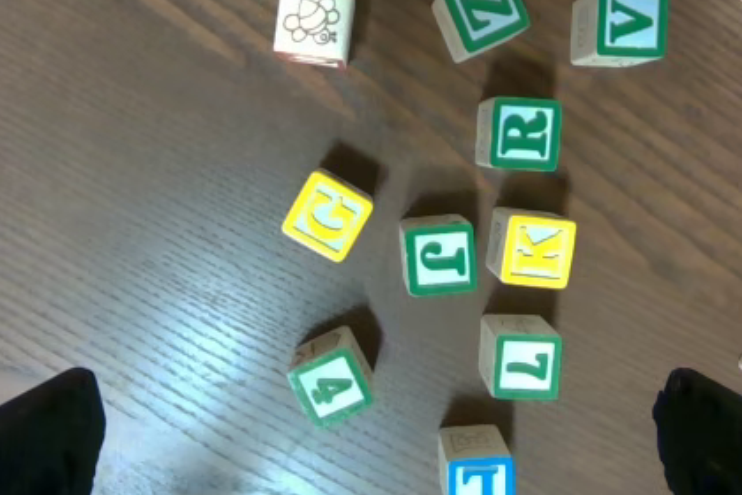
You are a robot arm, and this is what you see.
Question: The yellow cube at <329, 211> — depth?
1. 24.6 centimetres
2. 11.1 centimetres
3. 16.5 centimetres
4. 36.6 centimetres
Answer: 1

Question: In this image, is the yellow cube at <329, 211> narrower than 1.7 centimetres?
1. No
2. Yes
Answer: 1

